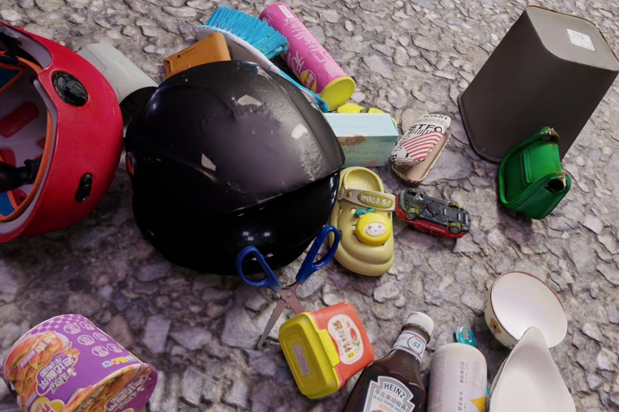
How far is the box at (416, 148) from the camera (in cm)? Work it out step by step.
Opposite edges: (444, 112), (402, 179)
Actual size parallel to the image plane ≈ 13.3 cm
Size in pixels = sqrt((444 - 402)^2 + (179 - 112)^2) = 79 px
Focal length ≈ 530 px
Distance = focal length * actual size / size in pixels = 530 * 13.3 / 79 = 89.2 cm
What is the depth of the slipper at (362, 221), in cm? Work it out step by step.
Opposite edges: (362, 167), (361, 275)
Actual size parallel to the image plane ≈ 15.1 cm
Size in pixels = sqrt((362 - 361)^2 + (275 - 167)^2) = 108 px
Distance = focal length * actual size / size in pixels = 530 * 15.1 / 108 = 74.1 cm
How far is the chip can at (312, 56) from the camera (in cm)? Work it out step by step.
Opposite edges: (264, 9), (345, 102)
Actual size parallel to the image plane ≈ 21.4 cm
Size in pixels = sqrt((345 - 264)^2 + (102 - 9)^2) = 123 px
Distance = focal length * actual size / size in pixels = 530 * 21.4 / 123 = 92.2 cm
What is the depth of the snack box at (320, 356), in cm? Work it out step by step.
Opposite edges: (301, 312), (335, 392)
Actual size parallel to the image plane ≈ 9.9 cm
Size in pixels = sqrt((335 - 301)^2 + (392 - 312)^2) = 87 px
Distance = focal length * actual size / size in pixels = 530 * 9.9 / 87 = 60.3 cm
